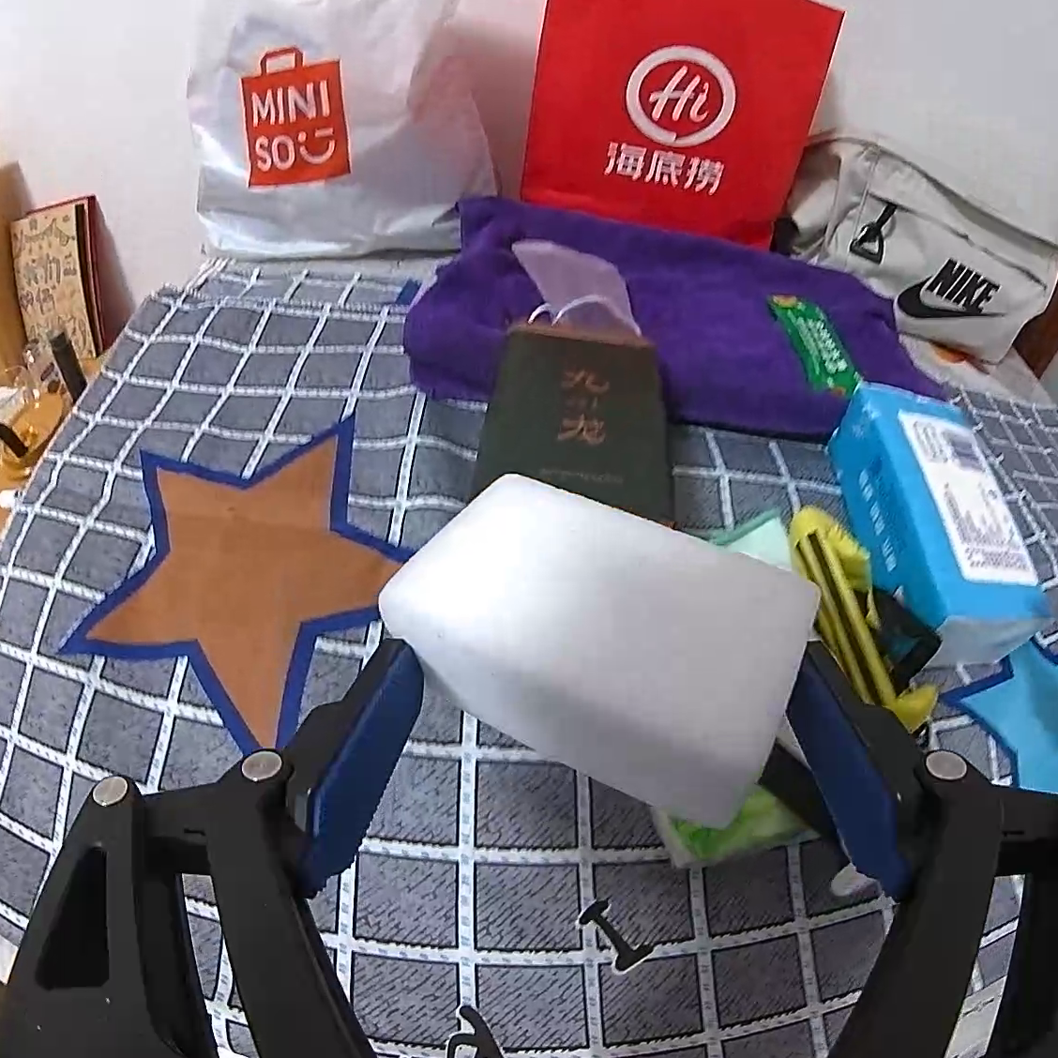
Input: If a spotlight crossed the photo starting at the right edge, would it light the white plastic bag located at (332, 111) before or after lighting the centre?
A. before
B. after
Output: B.
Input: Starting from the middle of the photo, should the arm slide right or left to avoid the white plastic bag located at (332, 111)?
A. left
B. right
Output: B.
